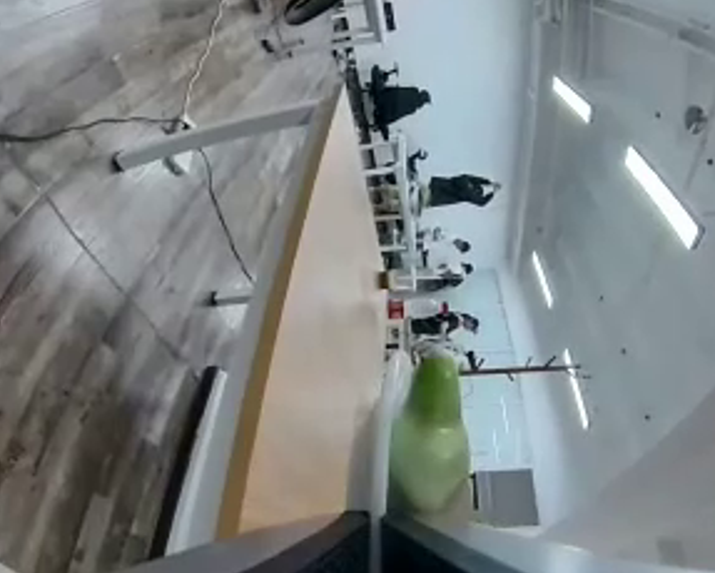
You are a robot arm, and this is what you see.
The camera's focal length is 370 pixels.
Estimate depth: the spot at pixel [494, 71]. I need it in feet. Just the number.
17.6
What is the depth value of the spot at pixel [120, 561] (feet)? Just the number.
2.7
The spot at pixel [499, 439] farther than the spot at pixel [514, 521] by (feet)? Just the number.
2.4
